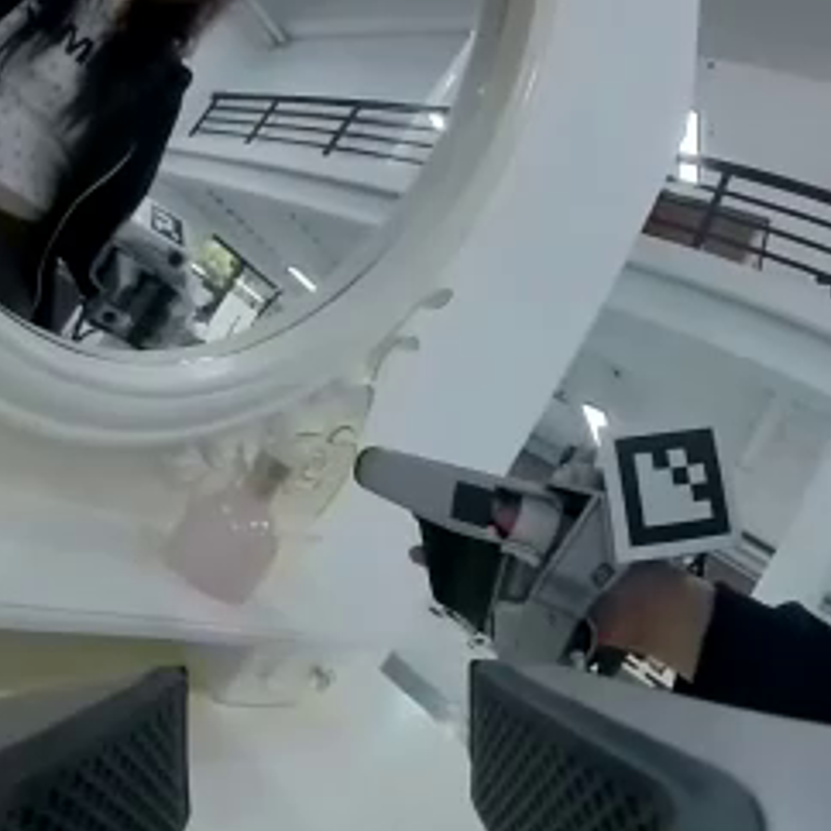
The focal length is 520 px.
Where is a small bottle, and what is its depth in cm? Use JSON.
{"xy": [224, 544], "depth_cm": 35.5}
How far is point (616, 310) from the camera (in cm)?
279.7
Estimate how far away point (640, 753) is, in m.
0.07
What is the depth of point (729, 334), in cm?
238.3
